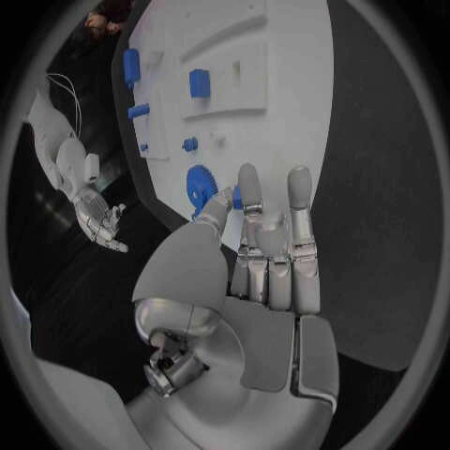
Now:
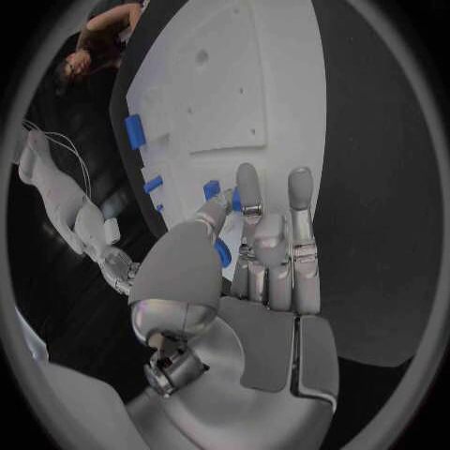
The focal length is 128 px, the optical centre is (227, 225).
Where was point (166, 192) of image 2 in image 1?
[152, 125]
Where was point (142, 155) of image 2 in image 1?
[134, 94]
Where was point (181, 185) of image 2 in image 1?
[168, 109]
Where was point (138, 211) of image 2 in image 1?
[130, 182]
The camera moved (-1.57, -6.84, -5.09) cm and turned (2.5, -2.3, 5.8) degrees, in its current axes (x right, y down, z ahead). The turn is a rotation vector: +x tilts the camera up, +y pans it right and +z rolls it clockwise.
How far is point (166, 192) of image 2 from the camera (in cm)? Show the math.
Match in image 1: (152, 125)
Lens distortion: too large to triangulate
Depth by eye ~ 23.9 cm
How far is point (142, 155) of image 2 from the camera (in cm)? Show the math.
Match in image 1: (134, 94)
Lens distortion: too large to triangulate
Depth by eye ~ 26.4 cm
